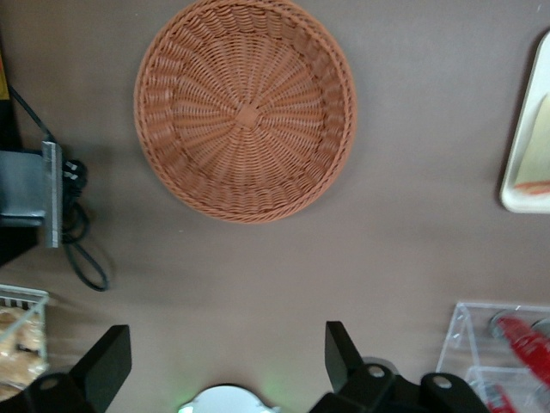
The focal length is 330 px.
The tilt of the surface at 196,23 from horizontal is 60 degrees.
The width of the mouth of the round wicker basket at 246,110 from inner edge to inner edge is 275 mm.
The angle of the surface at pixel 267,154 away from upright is 89 degrees.
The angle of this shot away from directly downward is 19 degrees.
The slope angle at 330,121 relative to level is 60 degrees.
